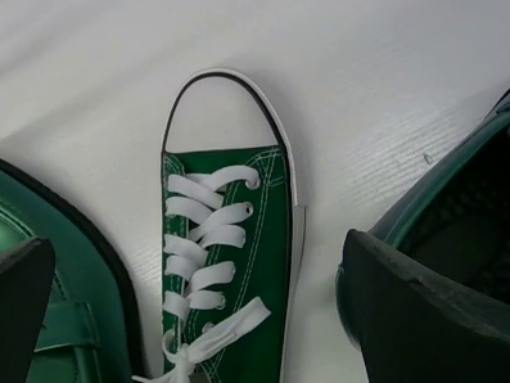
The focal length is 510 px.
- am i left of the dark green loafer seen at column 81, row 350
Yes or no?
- no
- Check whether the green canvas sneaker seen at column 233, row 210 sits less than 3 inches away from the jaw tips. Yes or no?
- no
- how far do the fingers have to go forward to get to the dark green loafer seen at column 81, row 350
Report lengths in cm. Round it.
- about 3 centimeters
